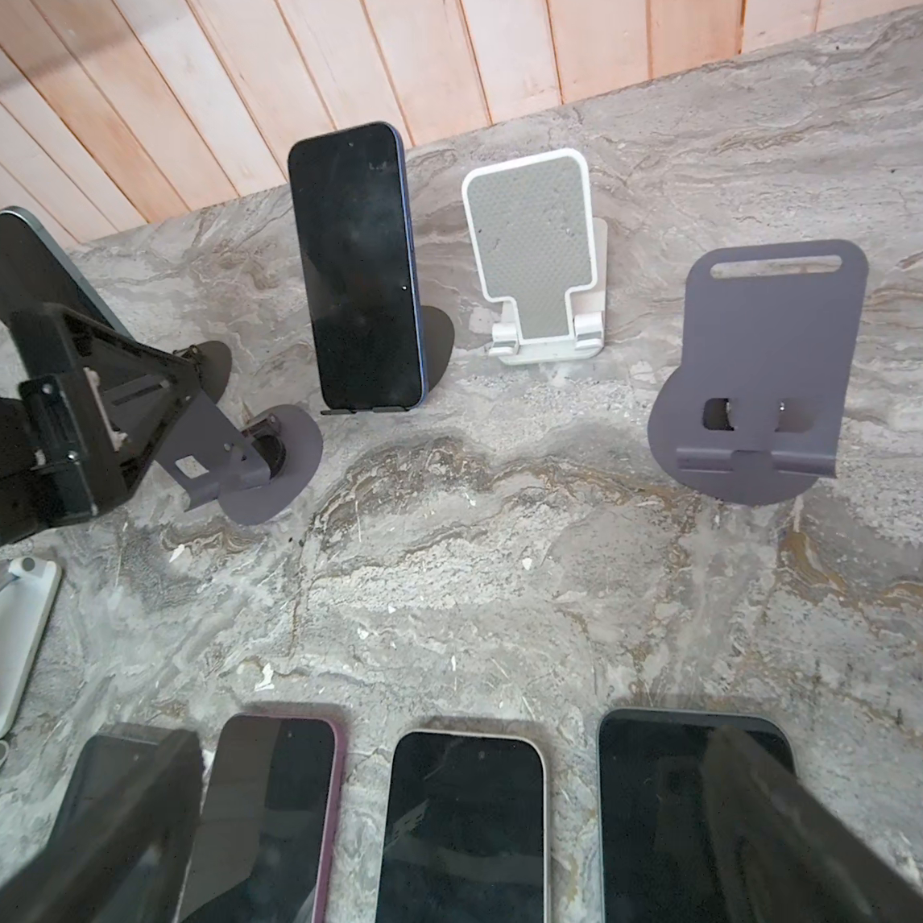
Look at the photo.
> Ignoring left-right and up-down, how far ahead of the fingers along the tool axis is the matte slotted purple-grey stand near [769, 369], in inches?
roughly 5.5 in
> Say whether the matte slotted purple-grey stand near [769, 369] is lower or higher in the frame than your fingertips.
higher
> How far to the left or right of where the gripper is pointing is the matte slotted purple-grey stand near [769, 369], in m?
right 0.127 m
